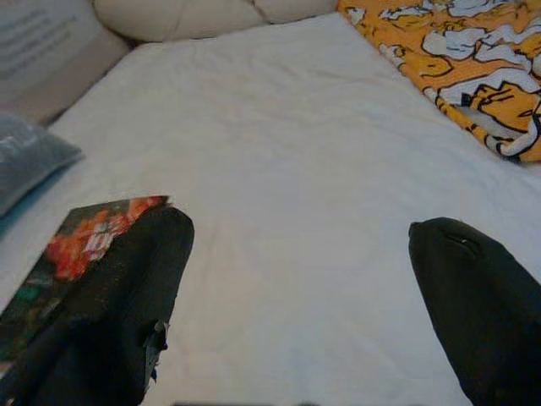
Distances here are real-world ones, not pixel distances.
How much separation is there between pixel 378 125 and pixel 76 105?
646 millimetres

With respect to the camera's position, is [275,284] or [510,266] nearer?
[510,266]

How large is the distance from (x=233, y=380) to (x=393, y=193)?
26.5 centimetres

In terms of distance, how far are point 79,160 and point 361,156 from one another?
447 mm

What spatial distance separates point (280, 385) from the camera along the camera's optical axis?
0.271 meters

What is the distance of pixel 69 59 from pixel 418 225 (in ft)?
3.079

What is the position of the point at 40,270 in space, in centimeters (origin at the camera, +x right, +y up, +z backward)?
(-25.6, -7.2, -37.4)

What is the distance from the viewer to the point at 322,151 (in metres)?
0.491

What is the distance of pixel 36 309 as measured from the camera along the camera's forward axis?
335 millimetres

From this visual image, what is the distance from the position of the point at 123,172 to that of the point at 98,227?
12.7 centimetres

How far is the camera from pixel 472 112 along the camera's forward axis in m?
0.490

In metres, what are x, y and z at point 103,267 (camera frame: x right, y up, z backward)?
(-0.034, -0.013, -0.068)

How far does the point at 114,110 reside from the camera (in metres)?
0.707

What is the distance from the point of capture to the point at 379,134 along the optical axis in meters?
0.502

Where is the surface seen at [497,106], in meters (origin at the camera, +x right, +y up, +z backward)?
(0.318, 0.139, -0.490)

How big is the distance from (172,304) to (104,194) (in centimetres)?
44.1

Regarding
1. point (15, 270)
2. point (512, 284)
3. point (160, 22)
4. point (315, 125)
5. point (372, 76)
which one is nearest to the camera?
point (512, 284)

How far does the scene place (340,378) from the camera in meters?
0.269

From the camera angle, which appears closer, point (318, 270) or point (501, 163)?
point (318, 270)

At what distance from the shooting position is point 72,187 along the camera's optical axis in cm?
49.8

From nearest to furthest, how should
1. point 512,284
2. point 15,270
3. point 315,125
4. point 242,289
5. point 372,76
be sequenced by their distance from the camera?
point 512,284, point 242,289, point 15,270, point 315,125, point 372,76

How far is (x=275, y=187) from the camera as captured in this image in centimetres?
44.4

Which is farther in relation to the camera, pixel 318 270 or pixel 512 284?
pixel 318 270
